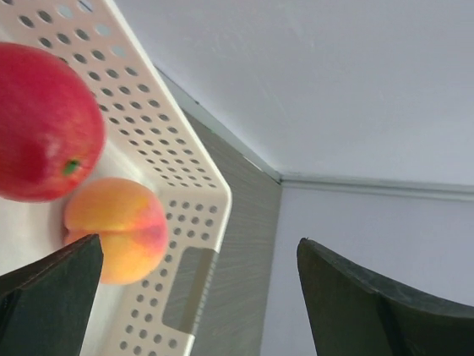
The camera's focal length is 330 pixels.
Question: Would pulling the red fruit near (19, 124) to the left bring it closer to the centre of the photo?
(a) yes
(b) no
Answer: b

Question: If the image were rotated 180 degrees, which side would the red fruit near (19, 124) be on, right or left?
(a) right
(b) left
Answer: a

